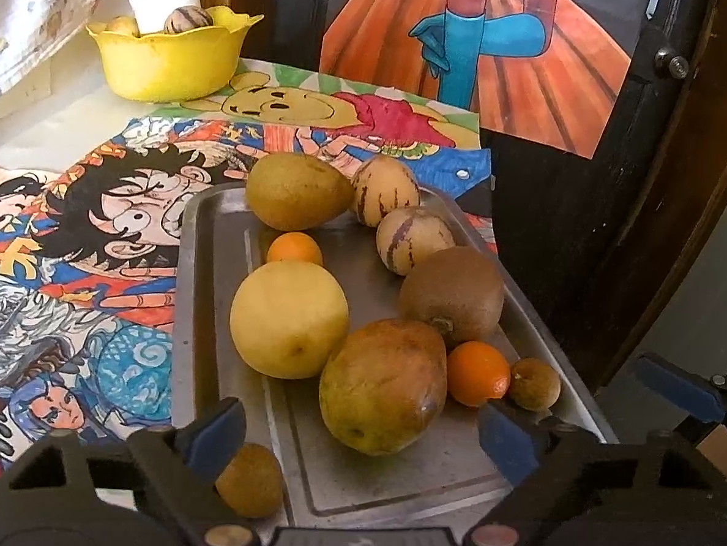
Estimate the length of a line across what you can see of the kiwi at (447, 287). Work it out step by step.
Real span: about 5.0 cm
Opposite edges: (413, 266), (499, 318)
Span in pixels = sqrt((499 - 413)^2 + (318 - 266)^2) = 100 px
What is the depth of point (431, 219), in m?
0.276
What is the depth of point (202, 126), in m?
0.406
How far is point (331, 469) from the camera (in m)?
0.185
